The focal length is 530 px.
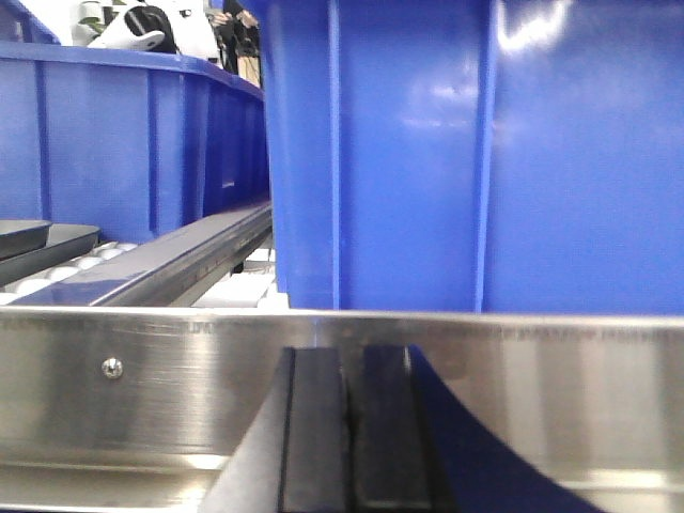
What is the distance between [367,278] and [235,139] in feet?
1.299

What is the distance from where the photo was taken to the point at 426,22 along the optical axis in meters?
0.221

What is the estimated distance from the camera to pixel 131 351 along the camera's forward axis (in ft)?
0.740

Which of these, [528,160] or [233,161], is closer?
[528,160]

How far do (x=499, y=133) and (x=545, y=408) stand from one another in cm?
11.8

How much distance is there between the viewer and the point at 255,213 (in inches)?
22.22

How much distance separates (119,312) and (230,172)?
383mm

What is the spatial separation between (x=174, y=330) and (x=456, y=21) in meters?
0.175

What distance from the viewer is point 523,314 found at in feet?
0.748

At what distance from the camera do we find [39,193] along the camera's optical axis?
1.576 feet

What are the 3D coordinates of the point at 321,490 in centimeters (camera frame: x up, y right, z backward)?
(-3.4, -0.3, -7.2)

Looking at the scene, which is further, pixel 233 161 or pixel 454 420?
pixel 233 161

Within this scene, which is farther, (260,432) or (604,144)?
(604,144)

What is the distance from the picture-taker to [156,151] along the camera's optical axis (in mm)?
477

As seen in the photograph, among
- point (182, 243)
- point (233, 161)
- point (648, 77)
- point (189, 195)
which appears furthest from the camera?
point (233, 161)

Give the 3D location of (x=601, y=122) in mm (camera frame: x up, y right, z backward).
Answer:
(50, 110, -227)

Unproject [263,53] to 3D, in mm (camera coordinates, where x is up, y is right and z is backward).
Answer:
(84, -35, -238)

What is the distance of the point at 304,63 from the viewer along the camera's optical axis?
8.96 inches

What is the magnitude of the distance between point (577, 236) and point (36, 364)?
0.787 feet

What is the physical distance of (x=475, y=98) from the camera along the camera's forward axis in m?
0.227

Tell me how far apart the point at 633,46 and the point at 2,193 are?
0.503m

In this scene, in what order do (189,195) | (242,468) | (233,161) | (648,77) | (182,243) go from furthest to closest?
(233,161)
(189,195)
(182,243)
(648,77)
(242,468)

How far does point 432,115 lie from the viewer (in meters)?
0.230
